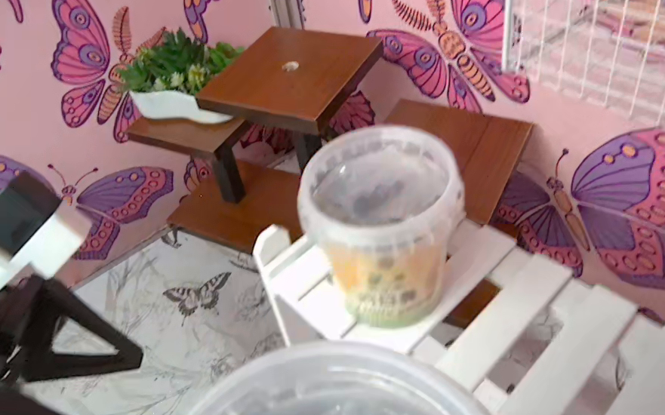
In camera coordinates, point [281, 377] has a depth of 8.8 centimeters.
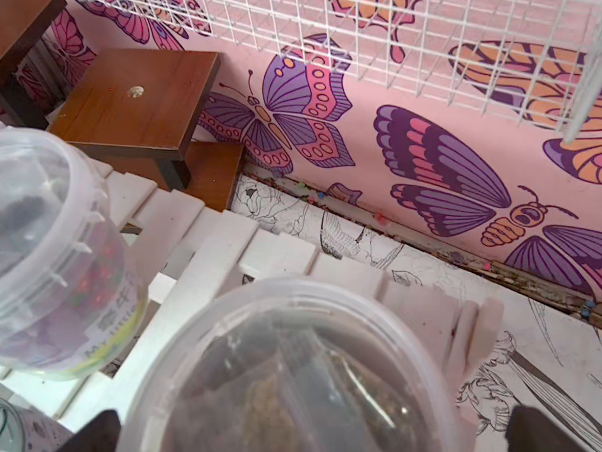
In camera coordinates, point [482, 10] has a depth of 29.7 centimeters.
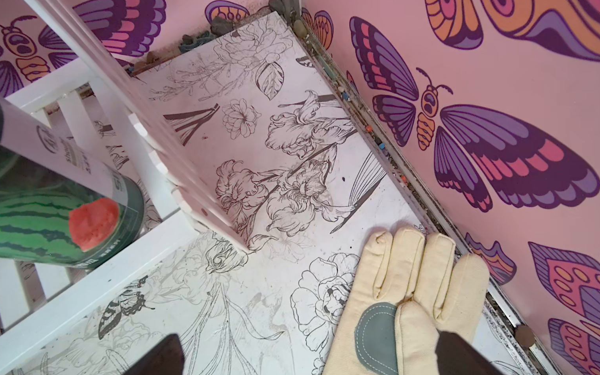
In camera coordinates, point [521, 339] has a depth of 30.8 centimeters.
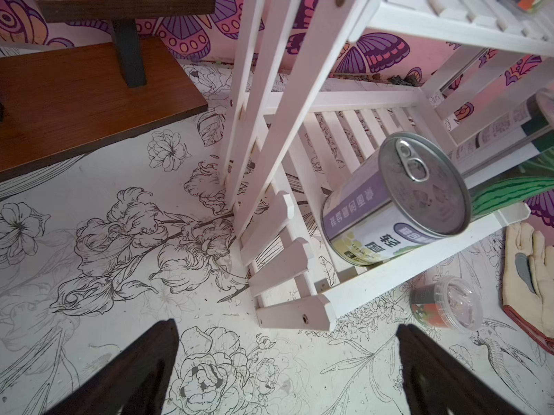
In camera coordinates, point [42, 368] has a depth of 22.4 centimeters.
